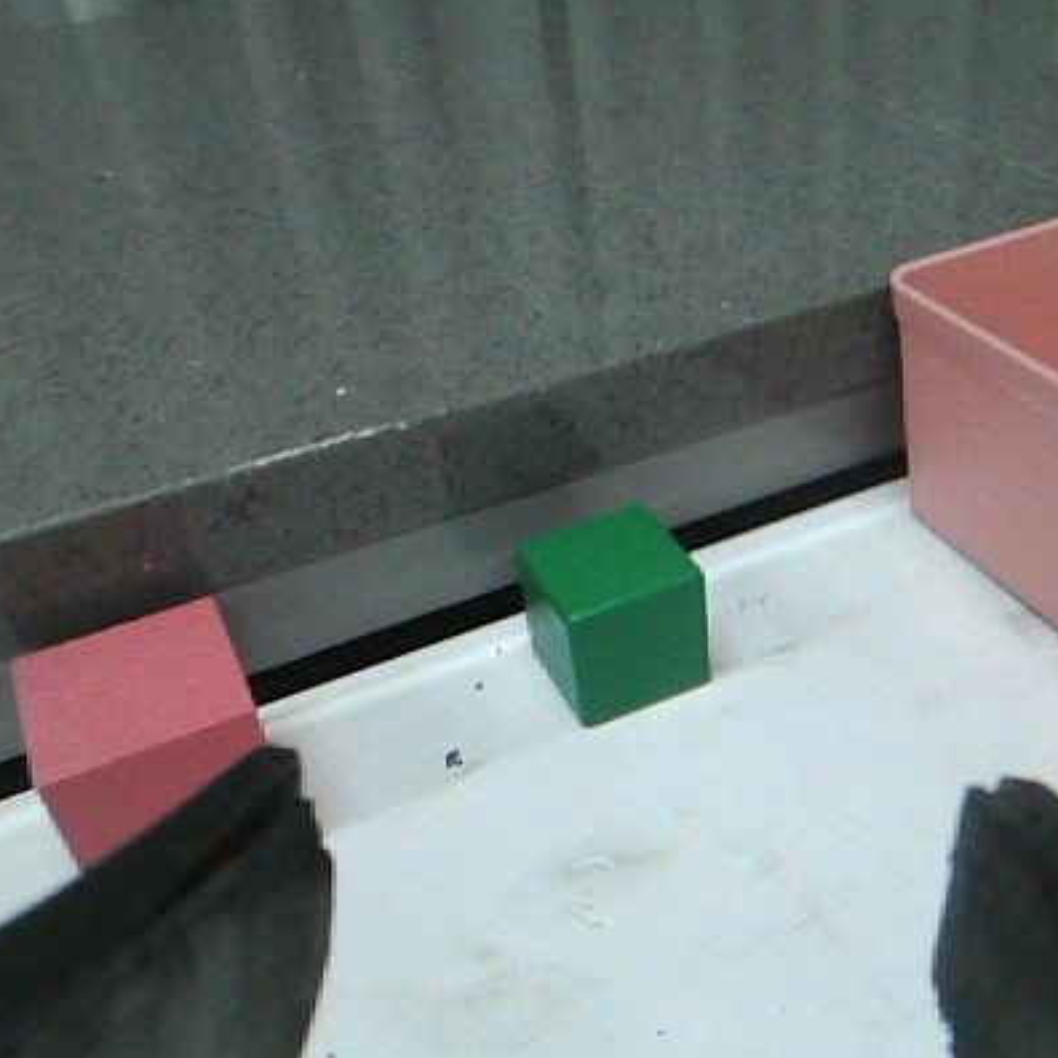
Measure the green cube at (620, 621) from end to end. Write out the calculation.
Real size ≈ 6.6 cm
Edges: (588, 519), (648, 705)
Apparent size = √((648 − 588)² + (705 − 519)²) = 195 px
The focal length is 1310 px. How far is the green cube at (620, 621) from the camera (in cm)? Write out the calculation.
Depth = focal length × real size / apparent size = 1310 × 6.6 / 195 = 44.3 cm
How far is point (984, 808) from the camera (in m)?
0.11
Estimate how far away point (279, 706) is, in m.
0.46
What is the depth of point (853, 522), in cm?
52.1
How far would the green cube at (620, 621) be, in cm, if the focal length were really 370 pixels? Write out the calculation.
Depth = focal length × real size / apparent size = 370 × 6.6 / 195 = 12.5 cm
